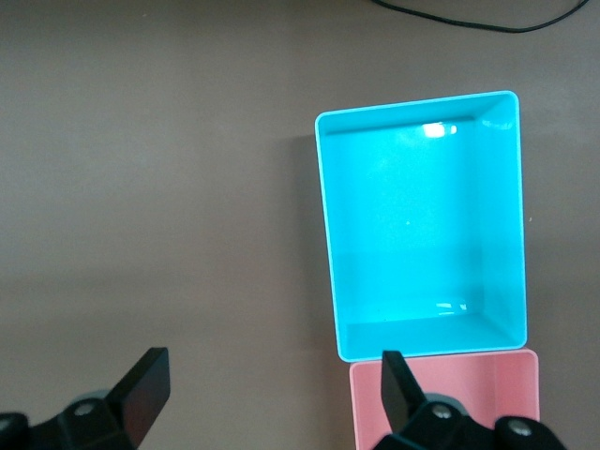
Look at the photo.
in-plane offset from the gripper's centerline to the blue bin at (422, 189)	right: 0.194m and up: 0.070m
axial distance tip to the blue bin at (422, 189)	0.388m
